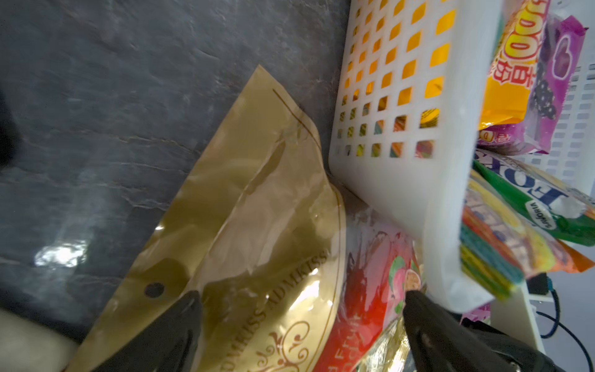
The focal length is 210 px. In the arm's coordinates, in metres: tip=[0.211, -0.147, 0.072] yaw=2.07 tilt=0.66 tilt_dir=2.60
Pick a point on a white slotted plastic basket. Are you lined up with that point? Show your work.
White slotted plastic basket: at (403, 166)
Where the gripper would land, going straight down: (286, 286)
Gap right in the image ≈ 0.032 m
Gap up in the image ≈ 0.057 m
Image right, in the arm's axes = (cos(yaw), sin(yaw)) = (cos(2.07), sin(2.07)) = (-0.479, 0.878)
Image up, in the arm's axes = (-sin(yaw), cos(yaw)) = (-0.878, -0.479)
Move = gap right · image right + gap up · image up = 0.032 · (-0.479, 0.878) + 0.057 · (-0.878, -0.479) = (-0.065, 0.001) m
Target = tip + move = (0.211, -0.147) + (-0.065, 0.001) = (0.146, -0.146) m
Length of the move = √((-0.065)² + 0.001²) = 0.065 m
Lined up (within 0.02 m)? 0.065 ≥ 0.02, so no
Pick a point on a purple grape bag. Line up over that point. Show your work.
Purple grape bag: at (525, 137)
Where the gripper would land, going straight down: (286, 286)
Gap right in the image ≈ 0.243 m
Gap up in the image ≈ 0.074 m
Image right, in the arm's axes = (cos(yaw), sin(yaw)) = (cos(2.07), sin(2.07)) = (-0.479, 0.878)
Image up, in the arm's axes = (-sin(yaw), cos(yaw)) = (-0.878, -0.479)
Move = gap right · image right + gap up · image up = 0.243 · (-0.479, 0.878) + 0.074 · (-0.878, -0.479) = (-0.181, 0.178) m
Target = tip + move = (0.211, -0.147) + (-0.181, 0.178) = (0.030, 0.031) m
Length of the move = √((-0.181)² + 0.178²) = 0.254 m
Already lined up (within 0.02 m)? 0.254 ≥ 0.02, so no
